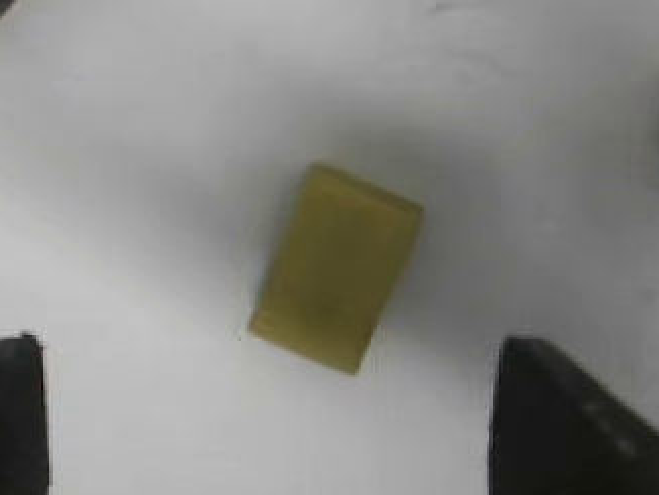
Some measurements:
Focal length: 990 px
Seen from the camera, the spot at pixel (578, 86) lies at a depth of 179 millimeters.
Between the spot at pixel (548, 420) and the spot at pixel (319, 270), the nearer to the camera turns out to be the spot at pixel (548, 420).
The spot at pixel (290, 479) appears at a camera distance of 204 millimeters.
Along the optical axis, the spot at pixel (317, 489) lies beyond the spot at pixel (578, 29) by 28 millimeters.
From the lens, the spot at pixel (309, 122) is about 184 millimeters away.
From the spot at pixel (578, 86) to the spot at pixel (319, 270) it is 57 millimeters.
